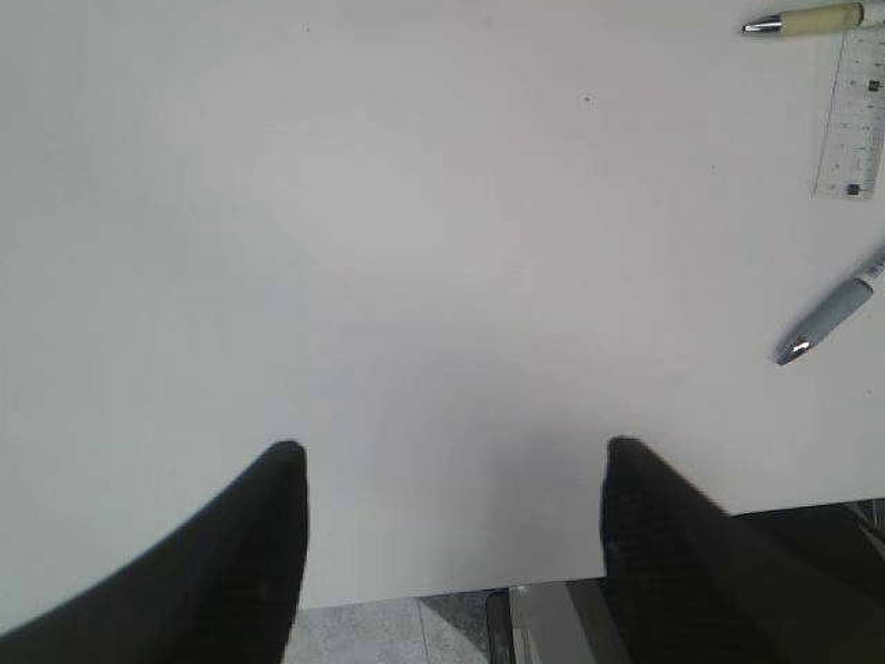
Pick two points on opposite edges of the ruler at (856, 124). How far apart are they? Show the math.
True size ≈ 8.5 cm
Opposite edges: (842, 199), (875, 29)
Apparent size = √((875 − 842)² + (199 − 29)²) = 173 px
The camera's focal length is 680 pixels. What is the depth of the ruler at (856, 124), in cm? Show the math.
Distance = focal length × true size / apparent size = 680 × 8.5 / 173 = 33.4 cm
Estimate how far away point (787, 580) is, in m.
0.08
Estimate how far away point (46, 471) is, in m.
0.36
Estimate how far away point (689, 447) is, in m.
0.35
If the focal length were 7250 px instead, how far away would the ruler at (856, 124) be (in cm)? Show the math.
Distance = focal length × true size / apparent size = 7250 × 8.5 / 173 = 356.2 cm
